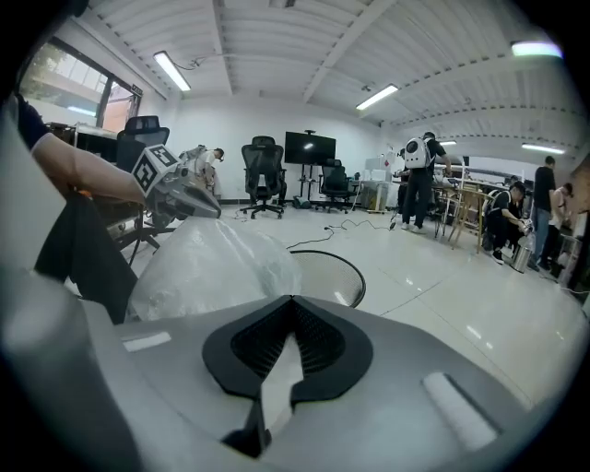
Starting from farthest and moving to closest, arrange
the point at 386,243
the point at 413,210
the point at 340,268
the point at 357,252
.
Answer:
1. the point at 413,210
2. the point at 386,243
3. the point at 357,252
4. the point at 340,268

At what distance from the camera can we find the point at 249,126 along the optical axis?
2.734 metres

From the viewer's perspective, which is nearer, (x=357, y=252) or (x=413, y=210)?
(x=357, y=252)

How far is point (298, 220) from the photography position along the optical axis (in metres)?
1.889

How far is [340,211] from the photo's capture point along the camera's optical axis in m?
2.904

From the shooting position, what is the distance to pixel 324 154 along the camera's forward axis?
2.965 m

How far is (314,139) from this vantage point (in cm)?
282.5

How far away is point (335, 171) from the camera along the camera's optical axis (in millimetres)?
2926

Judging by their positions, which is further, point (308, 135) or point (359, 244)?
point (308, 135)

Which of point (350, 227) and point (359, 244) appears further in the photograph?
point (350, 227)

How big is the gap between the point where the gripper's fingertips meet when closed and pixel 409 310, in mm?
685

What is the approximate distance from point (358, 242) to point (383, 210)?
2697mm

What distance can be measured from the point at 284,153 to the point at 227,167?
138.3 cm

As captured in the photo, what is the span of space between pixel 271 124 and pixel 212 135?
4.654 ft

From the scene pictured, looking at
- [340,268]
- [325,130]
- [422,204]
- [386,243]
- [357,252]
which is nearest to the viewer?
[340,268]

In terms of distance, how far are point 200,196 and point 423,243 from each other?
6.376 feet

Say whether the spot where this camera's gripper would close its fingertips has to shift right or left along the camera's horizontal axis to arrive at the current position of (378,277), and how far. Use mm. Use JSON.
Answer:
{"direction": "right", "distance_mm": 488}

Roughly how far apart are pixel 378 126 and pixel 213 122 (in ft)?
15.376

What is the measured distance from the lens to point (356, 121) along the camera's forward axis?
3.204 m

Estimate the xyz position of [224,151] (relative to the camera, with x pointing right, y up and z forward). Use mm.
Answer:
(-1643, 1863, 2792)

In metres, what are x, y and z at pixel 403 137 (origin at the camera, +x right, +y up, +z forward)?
(3.608, 3.114, 3.399)

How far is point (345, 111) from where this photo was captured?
3038 mm

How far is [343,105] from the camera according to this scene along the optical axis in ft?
9.345

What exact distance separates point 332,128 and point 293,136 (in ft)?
4.226

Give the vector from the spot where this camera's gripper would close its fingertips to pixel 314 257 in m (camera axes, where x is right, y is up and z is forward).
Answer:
(0.064, -0.023, 0.286)

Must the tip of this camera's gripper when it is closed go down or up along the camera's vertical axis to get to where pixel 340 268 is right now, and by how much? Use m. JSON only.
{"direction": "down", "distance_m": 0.049}

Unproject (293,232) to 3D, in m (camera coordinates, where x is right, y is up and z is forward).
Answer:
(-0.012, -0.015, 1.404)
